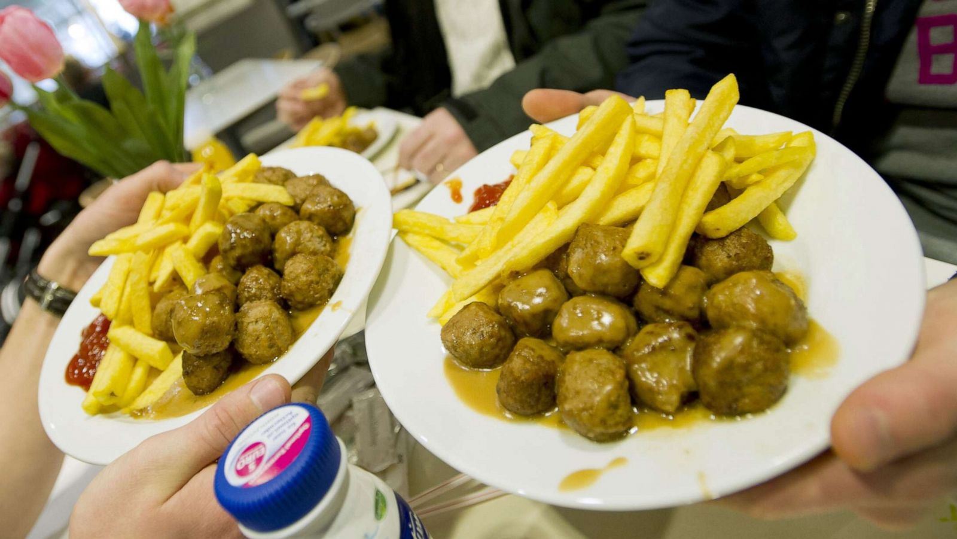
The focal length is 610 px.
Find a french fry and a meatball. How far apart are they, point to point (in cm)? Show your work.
French fry: pixel (679, 176), depth ≈ 27.0 cm
Meatball: pixel (757, 305), depth ≈ 24.1 cm
Difference across the image ≈ 6.0 cm
Depth difference = 27.0 − 24.1 = 2.9 cm
Distance = √(difference across the image² + depth difference²) = √(6.0² + 2.9²) = 6.7 cm
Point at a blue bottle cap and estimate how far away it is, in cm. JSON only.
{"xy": [277, 467], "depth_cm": 19.0}
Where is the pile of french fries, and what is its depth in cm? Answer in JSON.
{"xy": [617, 192], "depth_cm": 31.3}
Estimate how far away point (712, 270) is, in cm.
27.8
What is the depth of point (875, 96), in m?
0.392
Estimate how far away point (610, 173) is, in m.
0.293
